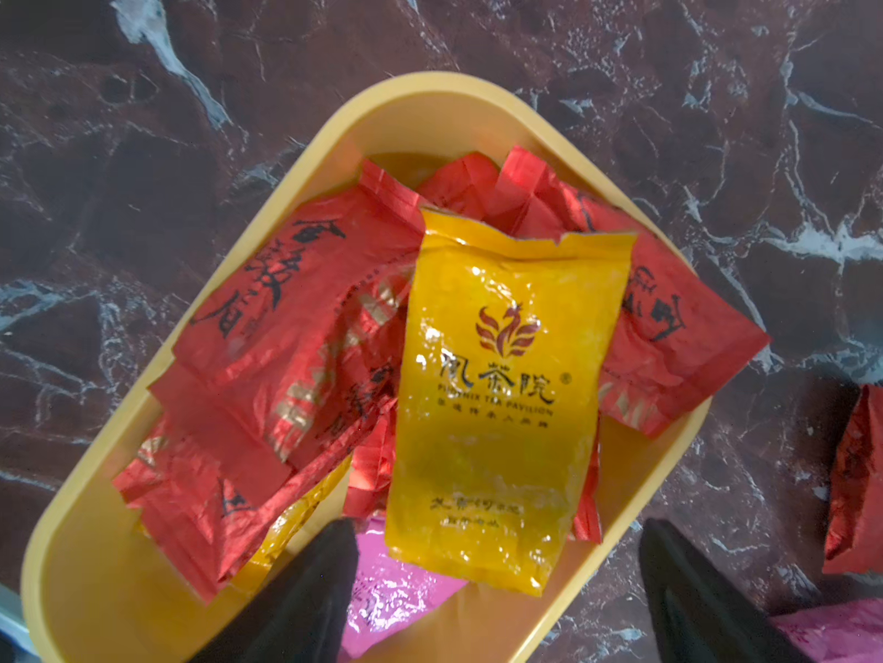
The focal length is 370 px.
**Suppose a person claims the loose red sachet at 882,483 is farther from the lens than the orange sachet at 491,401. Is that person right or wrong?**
right

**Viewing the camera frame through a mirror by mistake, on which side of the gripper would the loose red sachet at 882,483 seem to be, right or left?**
left

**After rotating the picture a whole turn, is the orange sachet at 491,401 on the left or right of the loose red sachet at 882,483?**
left

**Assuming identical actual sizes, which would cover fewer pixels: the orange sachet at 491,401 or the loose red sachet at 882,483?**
the loose red sachet

